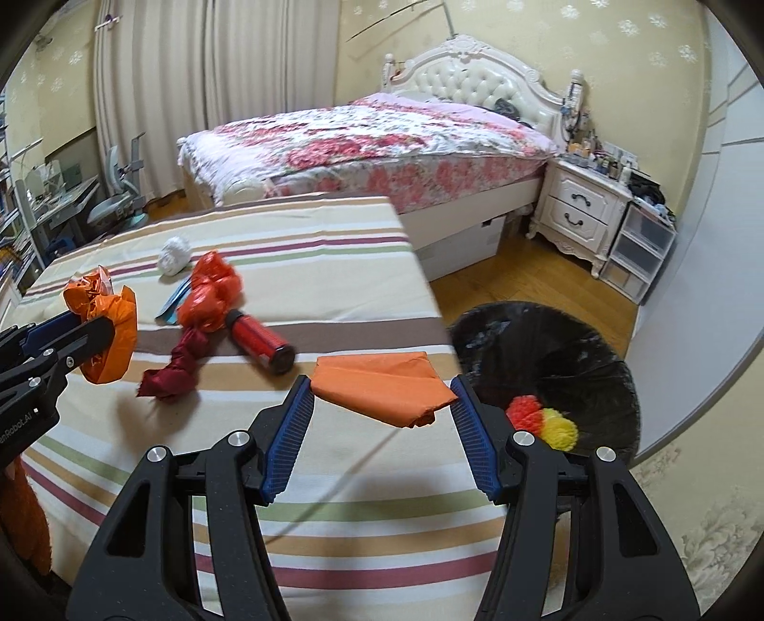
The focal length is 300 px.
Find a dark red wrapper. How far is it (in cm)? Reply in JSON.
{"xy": [176, 368], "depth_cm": 16.9}
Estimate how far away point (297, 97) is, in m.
2.337
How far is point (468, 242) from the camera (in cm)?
128.2
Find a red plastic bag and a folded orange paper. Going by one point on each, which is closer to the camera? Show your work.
Red plastic bag: pixel (209, 291), depth ~ 20.9 cm
Folded orange paper: pixel (382, 390), depth ~ 10.8 cm
Compare the depths: 10.8 < 20.9
Closer to the camera: folded orange paper
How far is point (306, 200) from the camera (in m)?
0.412
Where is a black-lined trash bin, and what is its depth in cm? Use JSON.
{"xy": [573, 353], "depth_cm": 34.4}
